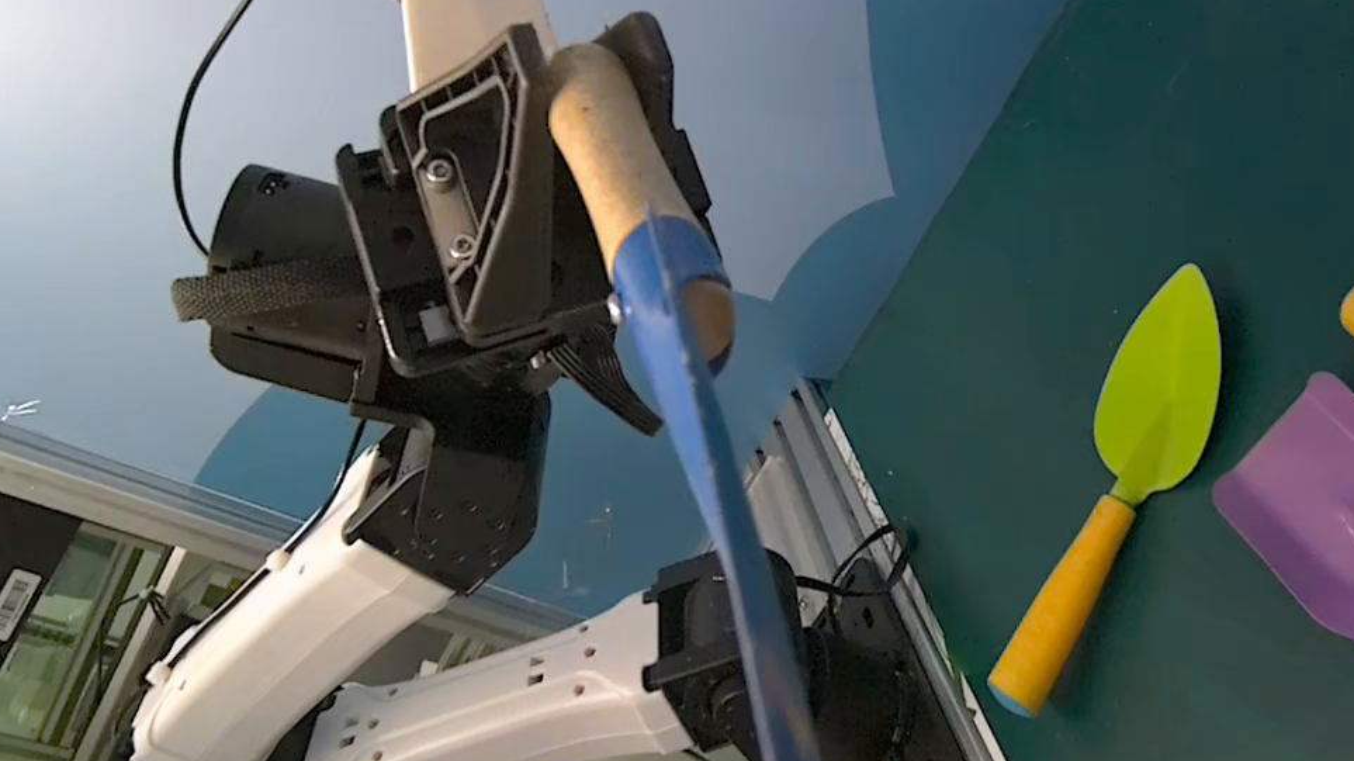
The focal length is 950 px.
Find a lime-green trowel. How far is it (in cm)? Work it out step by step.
Location: (1157, 401)
Edges: (1042, 704), (1204, 281)
Size in the image = sqrt((1204 - 1042)^2 + (704 - 281)^2) = 453 px
Actual size ≈ 20.2 cm
Distance = focal length * actual size / size in the image = 950 * 20.2 / 453 = 42.4 cm
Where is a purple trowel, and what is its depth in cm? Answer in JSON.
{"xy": [1344, 507], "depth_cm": 35.9}
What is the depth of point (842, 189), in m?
0.736
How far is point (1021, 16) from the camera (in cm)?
70.6
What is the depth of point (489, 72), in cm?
24.2
